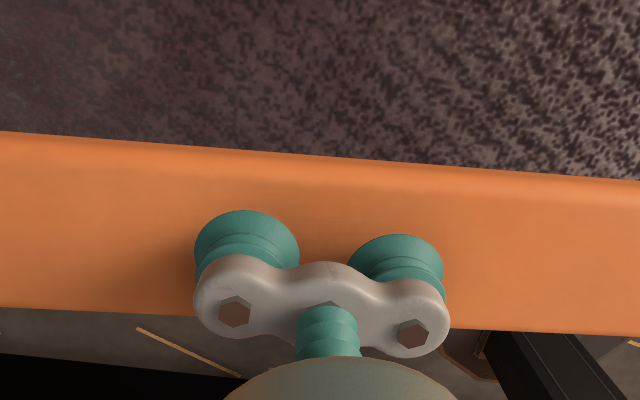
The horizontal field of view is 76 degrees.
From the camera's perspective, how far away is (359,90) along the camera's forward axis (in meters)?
0.240

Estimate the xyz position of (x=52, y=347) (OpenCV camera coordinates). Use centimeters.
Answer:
(-86.0, 47.4, 131.7)

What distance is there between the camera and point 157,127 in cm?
24.5

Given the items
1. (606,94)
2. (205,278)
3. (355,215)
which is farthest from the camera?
(606,94)

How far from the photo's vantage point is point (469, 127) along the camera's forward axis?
0.252 metres

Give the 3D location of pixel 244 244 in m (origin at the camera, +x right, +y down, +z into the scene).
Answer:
(-0.021, 0.012, 0.112)

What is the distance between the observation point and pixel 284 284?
0.106m

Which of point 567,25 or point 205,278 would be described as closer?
point 205,278

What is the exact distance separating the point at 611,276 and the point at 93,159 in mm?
168

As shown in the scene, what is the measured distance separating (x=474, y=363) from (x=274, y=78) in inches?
41.40

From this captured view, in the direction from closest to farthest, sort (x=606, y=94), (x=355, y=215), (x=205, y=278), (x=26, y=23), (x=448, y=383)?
(x=205, y=278) < (x=355, y=215) < (x=26, y=23) < (x=606, y=94) < (x=448, y=383)

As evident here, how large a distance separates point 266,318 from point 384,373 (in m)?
0.052

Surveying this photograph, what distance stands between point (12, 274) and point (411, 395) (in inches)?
5.09

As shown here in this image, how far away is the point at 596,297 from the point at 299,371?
0.127m

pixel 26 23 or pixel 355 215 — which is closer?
pixel 355 215

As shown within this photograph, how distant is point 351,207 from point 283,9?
0.480ft

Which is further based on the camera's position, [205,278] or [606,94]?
[606,94]

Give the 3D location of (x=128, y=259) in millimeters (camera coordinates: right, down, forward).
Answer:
(-60, 19, 128)

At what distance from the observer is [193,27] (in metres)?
0.223

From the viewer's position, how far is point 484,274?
136 mm

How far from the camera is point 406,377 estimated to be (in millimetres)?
64

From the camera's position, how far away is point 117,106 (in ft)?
0.785

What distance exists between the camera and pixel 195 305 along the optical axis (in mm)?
106
